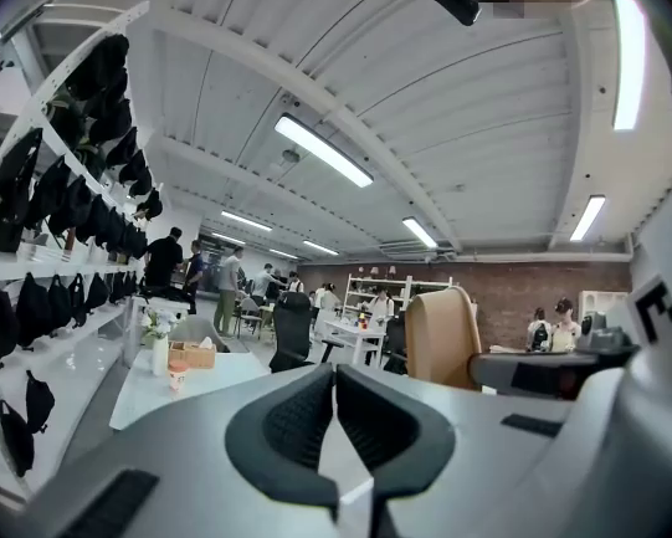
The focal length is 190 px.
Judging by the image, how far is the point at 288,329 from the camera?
1.780 meters

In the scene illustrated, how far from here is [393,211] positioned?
345.9 cm

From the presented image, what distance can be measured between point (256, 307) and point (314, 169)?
3175 mm

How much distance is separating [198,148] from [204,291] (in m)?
4.641

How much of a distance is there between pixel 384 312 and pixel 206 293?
18.297ft

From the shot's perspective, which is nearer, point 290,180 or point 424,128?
point 424,128

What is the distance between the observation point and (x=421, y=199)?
8.390 ft

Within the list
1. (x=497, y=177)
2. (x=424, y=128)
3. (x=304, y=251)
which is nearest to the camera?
(x=424, y=128)

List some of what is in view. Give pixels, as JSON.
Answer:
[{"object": "container", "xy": [440, 337]}]

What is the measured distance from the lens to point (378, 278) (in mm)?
5224

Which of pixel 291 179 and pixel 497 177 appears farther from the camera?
pixel 291 179

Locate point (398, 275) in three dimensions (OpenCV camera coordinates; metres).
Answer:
(1.702, 0.168, 5.011)

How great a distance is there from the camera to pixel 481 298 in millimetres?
3597

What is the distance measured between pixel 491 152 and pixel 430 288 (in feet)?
10.382

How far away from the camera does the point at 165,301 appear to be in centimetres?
161.0

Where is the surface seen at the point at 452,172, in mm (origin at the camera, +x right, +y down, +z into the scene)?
(1498, -1250, 2045)

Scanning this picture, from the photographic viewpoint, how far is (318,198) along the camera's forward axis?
348.7cm

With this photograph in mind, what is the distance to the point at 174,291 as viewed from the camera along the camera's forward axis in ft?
5.775
